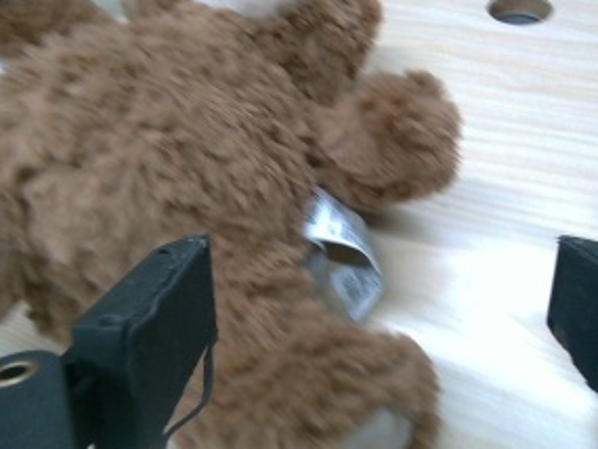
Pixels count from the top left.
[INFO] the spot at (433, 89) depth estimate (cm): 20
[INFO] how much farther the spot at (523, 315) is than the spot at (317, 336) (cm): 5
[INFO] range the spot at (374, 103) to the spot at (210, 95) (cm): 7
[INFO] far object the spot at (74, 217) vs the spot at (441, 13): spot at (441, 13)
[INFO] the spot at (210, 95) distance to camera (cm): 20
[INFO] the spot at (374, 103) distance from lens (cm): 20
